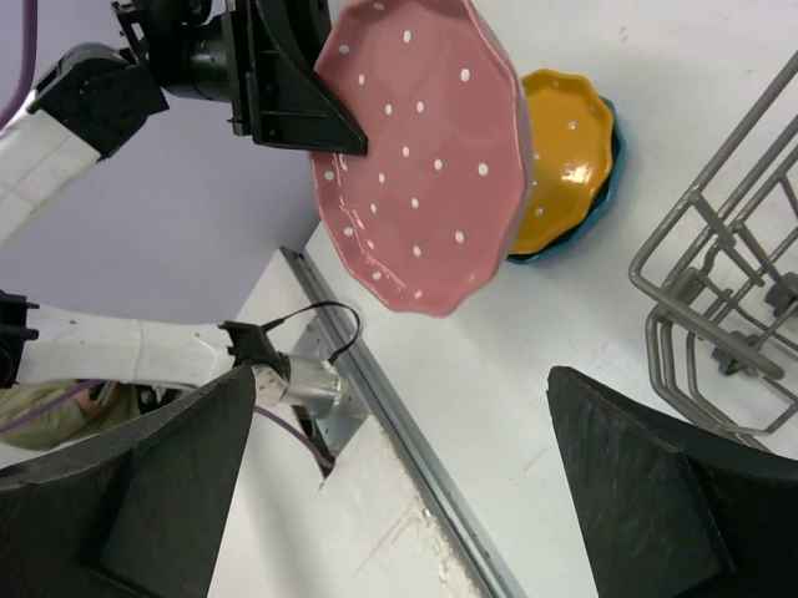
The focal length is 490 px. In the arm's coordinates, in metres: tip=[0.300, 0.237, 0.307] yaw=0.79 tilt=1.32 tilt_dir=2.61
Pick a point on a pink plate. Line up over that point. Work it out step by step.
Pink plate: pixel (424, 163)
Where the gripper would land: (696, 444)
Gap right in the picture ≈ -0.055 m
Gap up in the picture ≈ 0.154 m
Picture right, in the arm's axes = (cos(yaw), sin(yaw)) = (cos(0.79), sin(0.79)) = (0.704, 0.710)
Picture up, in the arm's axes = (-sin(yaw), cos(yaw)) = (-0.710, 0.704)
Move = gap right · picture right + gap up · picture up = -0.055 · (0.704, 0.710) + 0.154 · (-0.710, 0.704) = (-0.148, 0.069) m
Target = tip + move = (0.300, 0.237) + (-0.148, 0.069) = (0.152, 0.306) m
Distance to move = √((-0.148)² + 0.069²) = 0.163 m
Lined up to begin with (within 0.02 m)? 0.163 ≥ 0.02, so no
